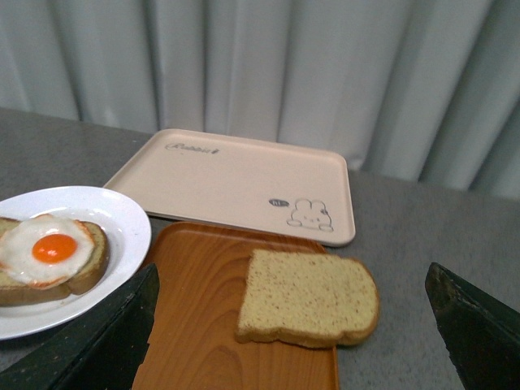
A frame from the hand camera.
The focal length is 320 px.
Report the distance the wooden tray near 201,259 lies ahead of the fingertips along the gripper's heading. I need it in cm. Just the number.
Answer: 23.3
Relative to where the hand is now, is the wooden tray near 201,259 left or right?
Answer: left
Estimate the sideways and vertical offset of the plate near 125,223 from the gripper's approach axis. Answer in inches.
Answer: 7.1 left, then 6.4 down
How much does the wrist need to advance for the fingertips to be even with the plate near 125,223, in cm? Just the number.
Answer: 26.4
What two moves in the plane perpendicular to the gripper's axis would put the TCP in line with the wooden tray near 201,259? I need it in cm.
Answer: 8.2 left, then 19.6 down
